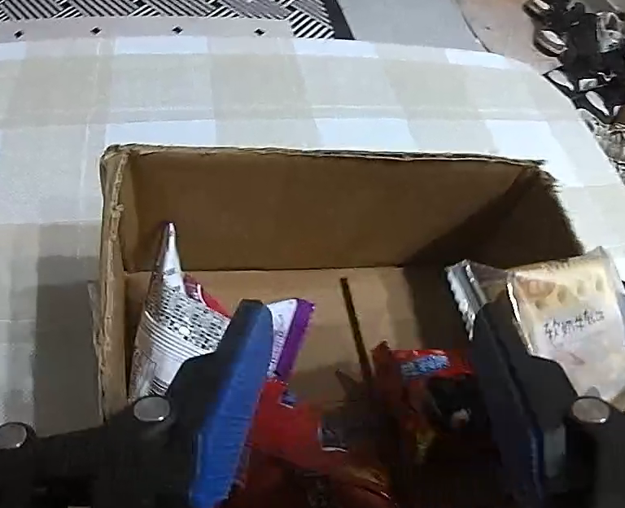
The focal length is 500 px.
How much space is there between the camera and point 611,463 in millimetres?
61

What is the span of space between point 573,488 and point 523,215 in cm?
21.5

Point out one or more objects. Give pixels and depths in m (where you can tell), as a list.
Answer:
- white printed snack bag [168, 317]: 0.209 m
- open brown cardboard box [307, 194]

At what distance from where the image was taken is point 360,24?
55.33 inches

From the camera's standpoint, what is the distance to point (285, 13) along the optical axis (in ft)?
4.299

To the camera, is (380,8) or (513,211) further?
(380,8)

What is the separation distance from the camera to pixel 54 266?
26.5 centimetres

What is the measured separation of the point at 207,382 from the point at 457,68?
45.0 centimetres

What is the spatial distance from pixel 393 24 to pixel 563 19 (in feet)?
2.904

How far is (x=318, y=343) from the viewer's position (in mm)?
275

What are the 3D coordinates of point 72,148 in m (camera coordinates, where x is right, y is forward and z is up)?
(-0.166, 0.309, 0.066)

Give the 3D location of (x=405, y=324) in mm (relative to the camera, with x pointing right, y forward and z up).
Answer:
(55, 295, -43)

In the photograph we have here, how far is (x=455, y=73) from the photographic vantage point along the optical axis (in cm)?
45.0

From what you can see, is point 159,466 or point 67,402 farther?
point 67,402

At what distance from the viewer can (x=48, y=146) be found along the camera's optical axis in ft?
1.001

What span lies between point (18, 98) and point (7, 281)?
0.154m

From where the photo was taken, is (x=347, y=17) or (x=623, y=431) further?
(x=347, y=17)

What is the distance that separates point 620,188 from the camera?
42.3 centimetres
